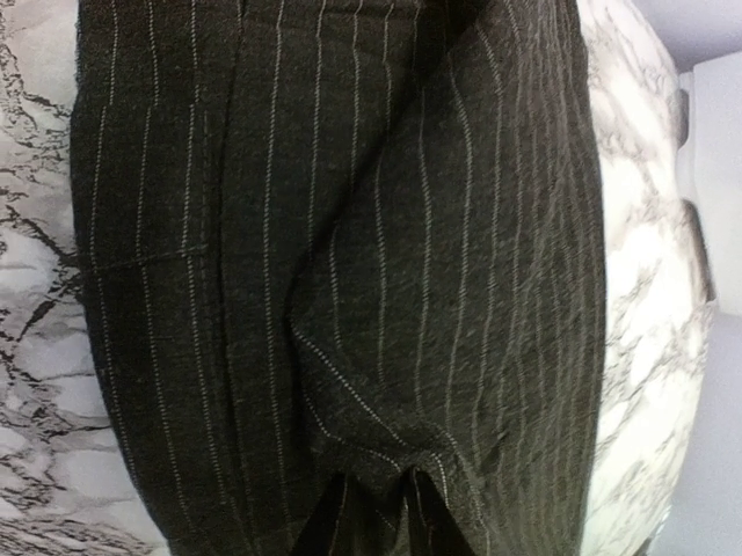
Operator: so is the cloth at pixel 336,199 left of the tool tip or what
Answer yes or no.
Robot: yes
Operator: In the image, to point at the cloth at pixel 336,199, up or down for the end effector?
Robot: up
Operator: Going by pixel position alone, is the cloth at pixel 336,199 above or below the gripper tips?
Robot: above
